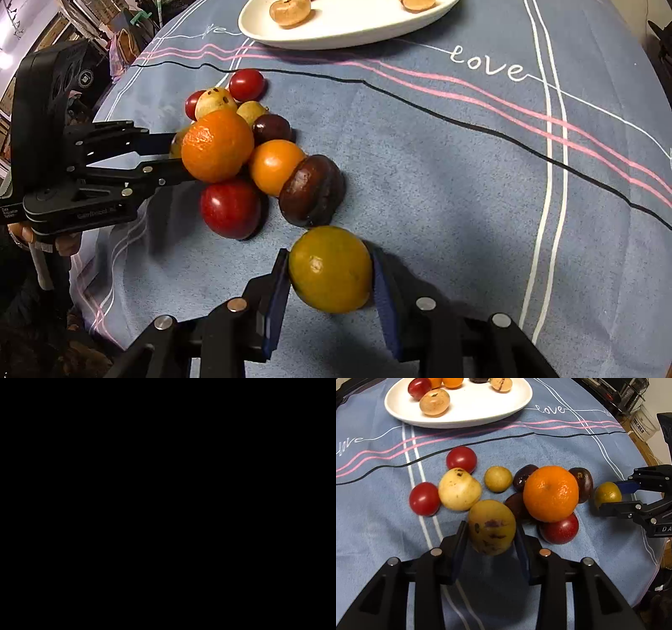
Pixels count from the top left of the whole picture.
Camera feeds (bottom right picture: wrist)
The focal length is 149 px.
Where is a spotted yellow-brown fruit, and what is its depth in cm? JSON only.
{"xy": [492, 527], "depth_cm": 9.9}
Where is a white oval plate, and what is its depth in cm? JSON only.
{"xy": [479, 403], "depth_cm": 21.3}
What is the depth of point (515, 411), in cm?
17.0
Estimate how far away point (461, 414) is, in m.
0.194
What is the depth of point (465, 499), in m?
0.121
